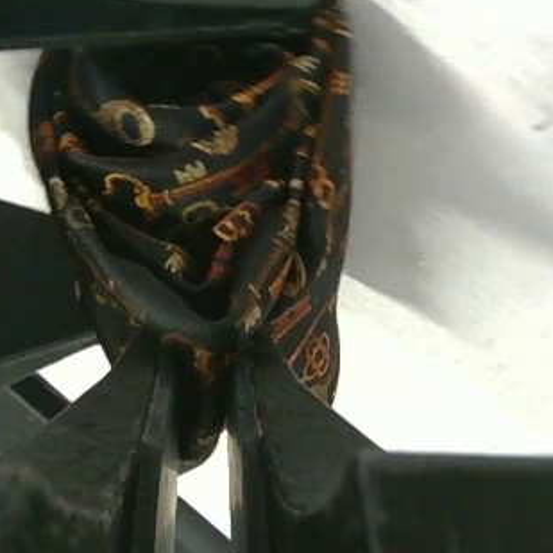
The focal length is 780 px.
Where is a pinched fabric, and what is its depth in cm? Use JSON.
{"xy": [190, 140], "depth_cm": 13.1}
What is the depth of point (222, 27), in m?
0.14
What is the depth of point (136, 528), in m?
0.07
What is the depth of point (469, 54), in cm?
14.9
